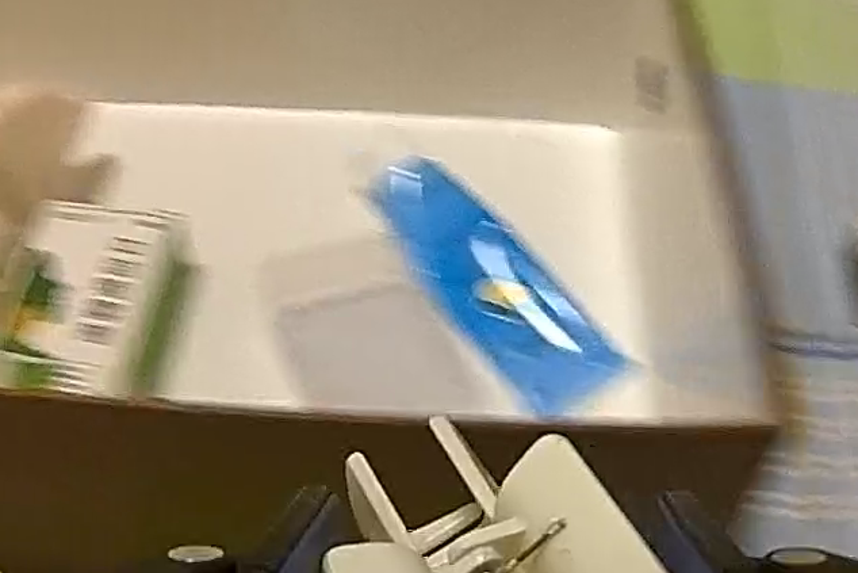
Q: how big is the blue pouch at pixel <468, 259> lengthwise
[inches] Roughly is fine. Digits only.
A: 5
